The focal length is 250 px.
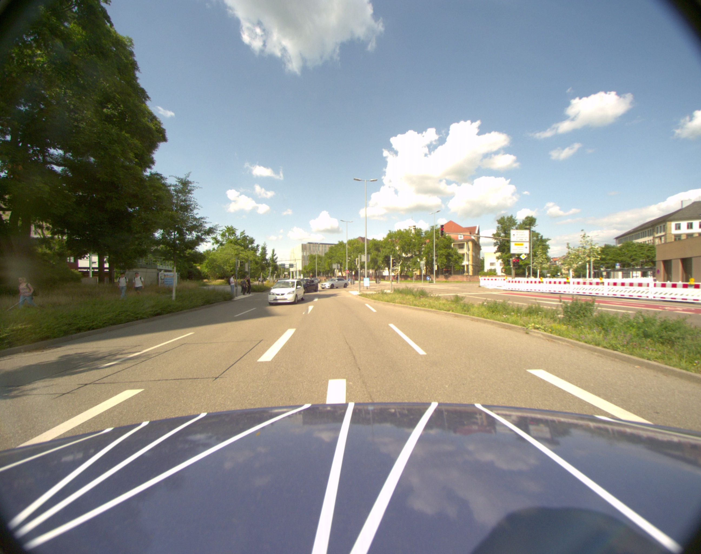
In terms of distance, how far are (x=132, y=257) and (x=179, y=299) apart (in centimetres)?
846

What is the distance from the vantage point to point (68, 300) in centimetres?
1358

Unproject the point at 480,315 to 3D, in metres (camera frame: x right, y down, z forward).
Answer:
(4.49, 1.22, 8.56)

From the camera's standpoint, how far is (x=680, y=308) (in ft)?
35.7

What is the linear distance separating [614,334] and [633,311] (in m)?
7.93

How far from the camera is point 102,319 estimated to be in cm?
789

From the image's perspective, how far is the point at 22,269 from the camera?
15739mm

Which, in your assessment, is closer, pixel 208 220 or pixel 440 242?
pixel 208 220

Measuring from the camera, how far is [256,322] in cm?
963

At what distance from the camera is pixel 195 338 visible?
7.25 metres

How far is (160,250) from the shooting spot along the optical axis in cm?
1200

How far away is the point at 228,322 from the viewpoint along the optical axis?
991cm

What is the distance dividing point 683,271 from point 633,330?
1172 inches

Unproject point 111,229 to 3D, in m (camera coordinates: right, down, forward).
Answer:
(-14.18, -2.93, 14.49)

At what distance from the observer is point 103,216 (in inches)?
532

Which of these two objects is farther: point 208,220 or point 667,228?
point 667,228

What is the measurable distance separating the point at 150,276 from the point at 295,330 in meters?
25.5

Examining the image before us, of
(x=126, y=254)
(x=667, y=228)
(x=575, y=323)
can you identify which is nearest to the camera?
(x=575, y=323)

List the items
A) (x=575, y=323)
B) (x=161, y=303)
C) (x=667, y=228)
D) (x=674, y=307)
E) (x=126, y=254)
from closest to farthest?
1. (x=575, y=323)
2. (x=161, y=303)
3. (x=674, y=307)
4. (x=126, y=254)
5. (x=667, y=228)

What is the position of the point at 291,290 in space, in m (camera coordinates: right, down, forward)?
(-3.63, 0.62, 14.72)

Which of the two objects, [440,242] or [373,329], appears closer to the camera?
[373,329]

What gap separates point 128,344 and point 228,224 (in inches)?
2627

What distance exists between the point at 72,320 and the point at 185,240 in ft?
18.3
